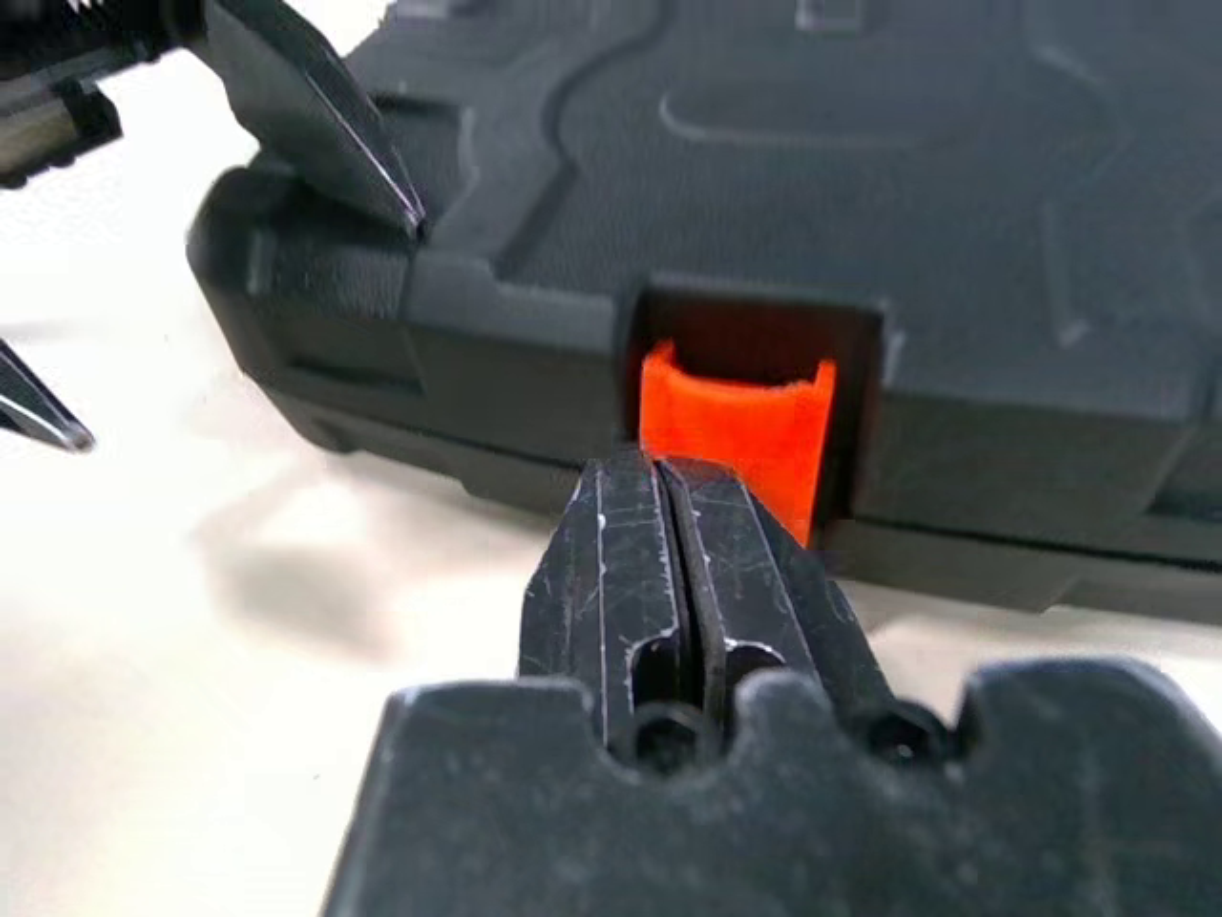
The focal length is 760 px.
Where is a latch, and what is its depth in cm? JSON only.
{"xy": [737, 430], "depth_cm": 11.0}
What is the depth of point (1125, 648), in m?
0.132
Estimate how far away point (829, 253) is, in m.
0.115
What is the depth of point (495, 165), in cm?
14.0
